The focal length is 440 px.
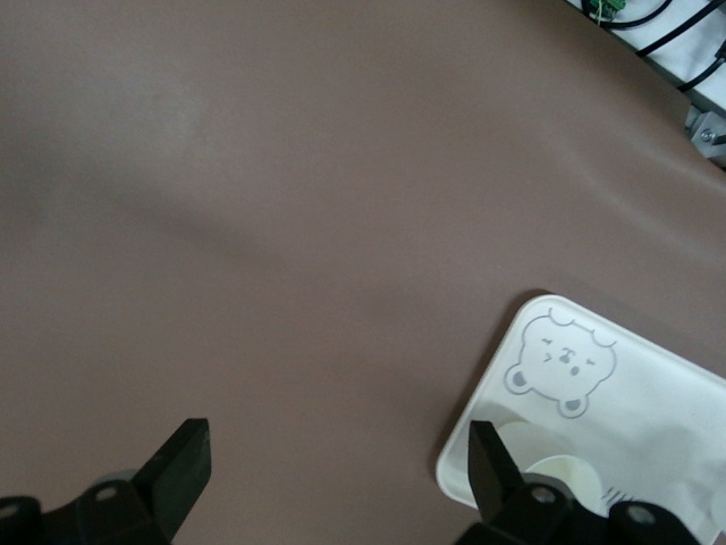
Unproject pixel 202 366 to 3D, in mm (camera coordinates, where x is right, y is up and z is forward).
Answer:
(-151, -81, 402)

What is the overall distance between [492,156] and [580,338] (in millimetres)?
194

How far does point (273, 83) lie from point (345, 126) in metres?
0.07

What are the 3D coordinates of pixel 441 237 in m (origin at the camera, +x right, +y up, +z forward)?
(0.069, 0.036, 0.403)

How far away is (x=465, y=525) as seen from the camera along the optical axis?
1.459 feet

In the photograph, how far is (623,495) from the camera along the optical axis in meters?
0.45

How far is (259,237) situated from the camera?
39.1cm

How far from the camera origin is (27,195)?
0.37 metres

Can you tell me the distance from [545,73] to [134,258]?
400mm

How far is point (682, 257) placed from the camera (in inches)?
16.64

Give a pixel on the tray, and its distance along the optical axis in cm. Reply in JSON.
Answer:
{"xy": [648, 397], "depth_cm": 43.8}

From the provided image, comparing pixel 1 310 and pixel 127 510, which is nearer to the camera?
pixel 127 510

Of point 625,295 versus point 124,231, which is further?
point 625,295

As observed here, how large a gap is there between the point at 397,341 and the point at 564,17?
0.32m

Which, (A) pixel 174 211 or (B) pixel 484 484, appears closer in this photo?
(B) pixel 484 484

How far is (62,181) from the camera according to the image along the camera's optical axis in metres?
0.37

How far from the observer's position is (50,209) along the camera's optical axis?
0.37 m

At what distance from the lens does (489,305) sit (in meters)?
0.41
